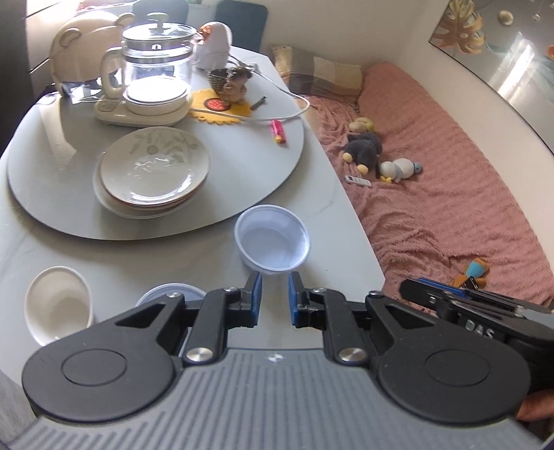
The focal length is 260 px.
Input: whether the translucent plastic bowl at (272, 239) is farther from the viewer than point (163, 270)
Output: Yes
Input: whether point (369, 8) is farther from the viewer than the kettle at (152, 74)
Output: Yes
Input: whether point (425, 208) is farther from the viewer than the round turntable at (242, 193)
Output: Yes
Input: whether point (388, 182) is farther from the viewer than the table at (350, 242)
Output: Yes
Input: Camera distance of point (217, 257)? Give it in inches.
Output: 15.7in
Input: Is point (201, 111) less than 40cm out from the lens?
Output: No
